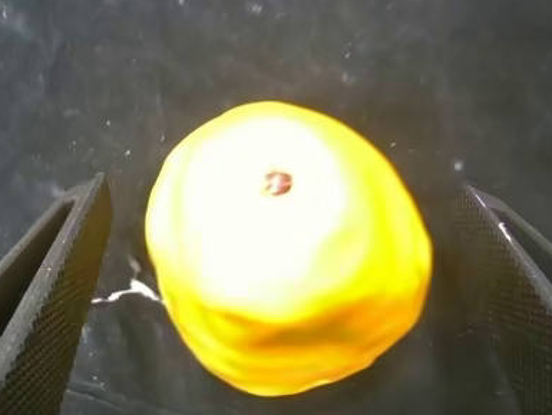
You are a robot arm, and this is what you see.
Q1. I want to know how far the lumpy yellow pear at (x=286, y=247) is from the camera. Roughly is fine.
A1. 7 cm.

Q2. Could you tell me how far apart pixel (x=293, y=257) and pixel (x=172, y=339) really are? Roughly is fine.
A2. 8 cm.

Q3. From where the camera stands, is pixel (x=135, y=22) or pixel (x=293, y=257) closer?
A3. Pixel (x=293, y=257).

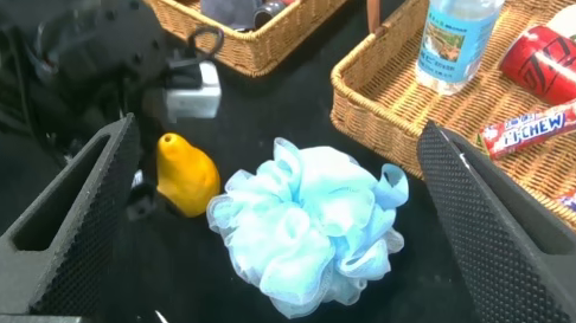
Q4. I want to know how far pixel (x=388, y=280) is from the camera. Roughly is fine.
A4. 35 cm.

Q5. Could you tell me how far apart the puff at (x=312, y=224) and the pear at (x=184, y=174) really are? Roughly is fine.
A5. 14 cm.

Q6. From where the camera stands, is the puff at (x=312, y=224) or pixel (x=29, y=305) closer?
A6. Pixel (x=29, y=305).

